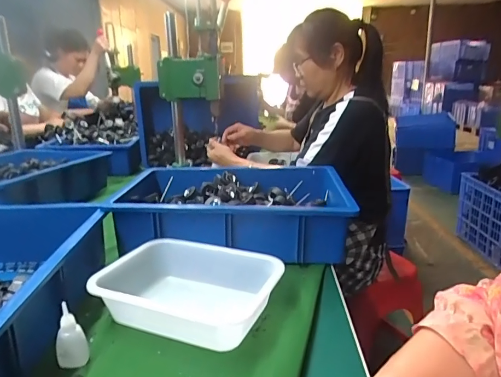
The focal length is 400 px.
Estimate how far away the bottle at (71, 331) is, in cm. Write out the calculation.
Endpoints: (64, 300), (64, 368)
Actual size ≈ 8.2 cm
Size in the image = 368 - 300 = 68 px
Depth = focal length × actual size / size in the image = 400 × 8.2 / 68 = 48.2 cm
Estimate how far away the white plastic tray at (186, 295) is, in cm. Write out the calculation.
Endpoints: (92, 275), (260, 316)
Actual size ≈ 25.9 cm
Size in the image = √((260 - 92)² + (316 - 275)²) = 173 px
Depth = focal length × actual size / size in the image = 400 × 25.9 / 173 = 59.9 cm
